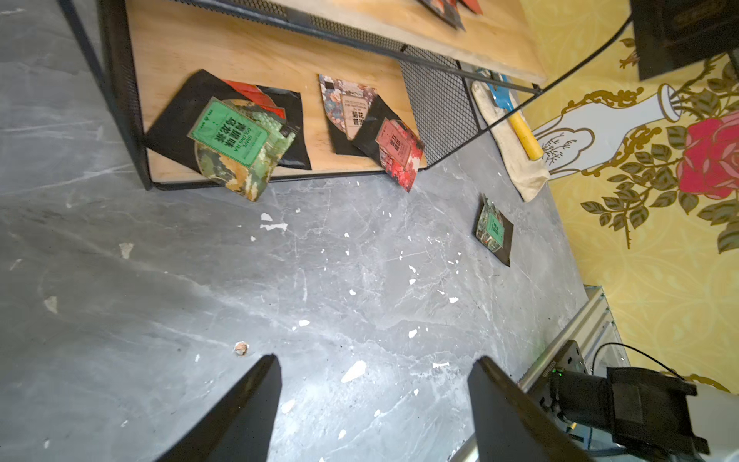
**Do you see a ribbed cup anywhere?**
no

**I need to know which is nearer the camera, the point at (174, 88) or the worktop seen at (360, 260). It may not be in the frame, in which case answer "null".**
the point at (174, 88)

